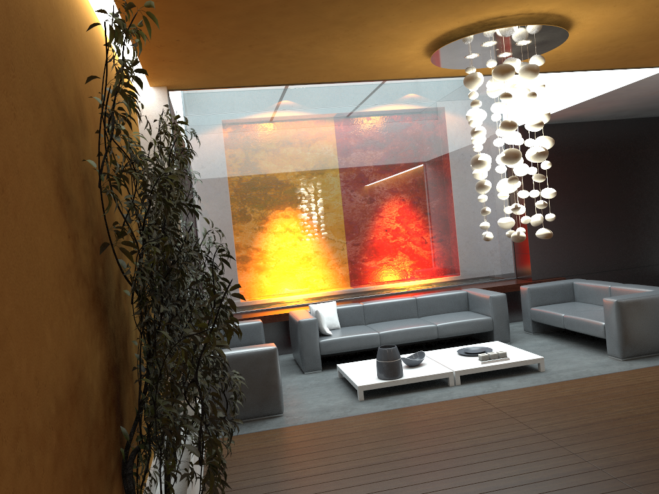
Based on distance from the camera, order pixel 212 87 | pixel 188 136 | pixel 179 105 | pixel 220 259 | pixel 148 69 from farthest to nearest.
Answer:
pixel 188 136 → pixel 179 105 → pixel 212 87 → pixel 148 69 → pixel 220 259

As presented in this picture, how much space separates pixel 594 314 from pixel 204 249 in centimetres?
527

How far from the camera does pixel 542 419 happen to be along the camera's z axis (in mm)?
4597

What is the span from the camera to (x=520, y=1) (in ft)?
11.7

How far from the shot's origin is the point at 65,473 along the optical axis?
67.7 inches

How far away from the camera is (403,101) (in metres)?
8.90

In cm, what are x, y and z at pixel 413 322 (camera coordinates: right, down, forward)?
(109, 98, 742)

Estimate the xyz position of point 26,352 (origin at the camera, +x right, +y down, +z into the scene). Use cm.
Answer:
(-79, 28, 149)

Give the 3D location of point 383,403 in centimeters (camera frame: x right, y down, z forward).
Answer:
(52, 149, 544)

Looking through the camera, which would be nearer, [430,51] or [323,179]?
[430,51]

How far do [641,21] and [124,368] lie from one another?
426 centimetres

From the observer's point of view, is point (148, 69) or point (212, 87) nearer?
point (148, 69)

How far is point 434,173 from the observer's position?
9012 mm

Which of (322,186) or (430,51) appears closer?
(430,51)

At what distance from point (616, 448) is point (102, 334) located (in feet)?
11.3

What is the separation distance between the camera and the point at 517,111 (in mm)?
4271

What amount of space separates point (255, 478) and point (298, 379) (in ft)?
8.66

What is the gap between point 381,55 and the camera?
14.5 feet

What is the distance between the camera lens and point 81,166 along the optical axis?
7.78ft

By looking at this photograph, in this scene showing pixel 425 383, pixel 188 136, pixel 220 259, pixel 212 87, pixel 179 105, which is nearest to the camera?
pixel 220 259

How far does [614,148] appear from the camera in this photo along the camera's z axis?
29.9ft

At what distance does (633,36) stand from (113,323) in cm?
444

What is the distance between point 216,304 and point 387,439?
210 cm
